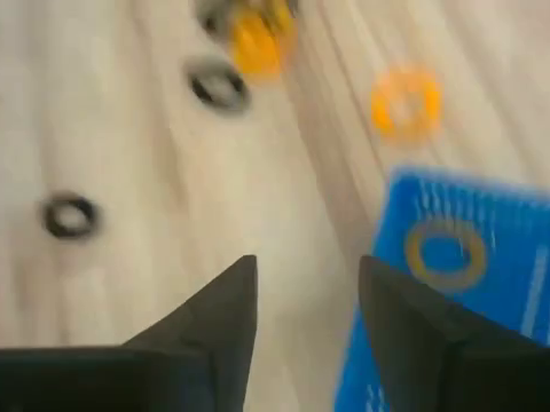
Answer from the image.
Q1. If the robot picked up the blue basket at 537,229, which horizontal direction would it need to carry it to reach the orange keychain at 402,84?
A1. left

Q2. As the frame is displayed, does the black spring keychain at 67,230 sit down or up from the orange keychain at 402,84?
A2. down

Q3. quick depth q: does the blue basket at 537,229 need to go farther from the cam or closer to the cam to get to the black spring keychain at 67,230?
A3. farther

